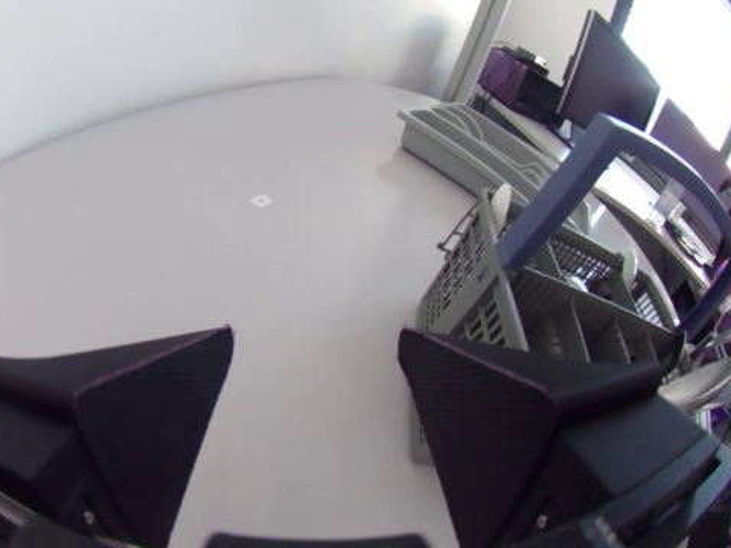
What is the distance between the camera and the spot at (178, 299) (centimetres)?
About 22.0 cm.

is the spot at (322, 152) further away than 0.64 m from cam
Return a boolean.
False

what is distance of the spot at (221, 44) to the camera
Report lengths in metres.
About 0.427 m.

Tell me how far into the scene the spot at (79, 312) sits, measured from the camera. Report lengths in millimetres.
About 179 mm.

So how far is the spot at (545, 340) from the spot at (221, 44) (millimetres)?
About 578 mm.

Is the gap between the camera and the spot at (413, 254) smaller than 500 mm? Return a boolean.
True

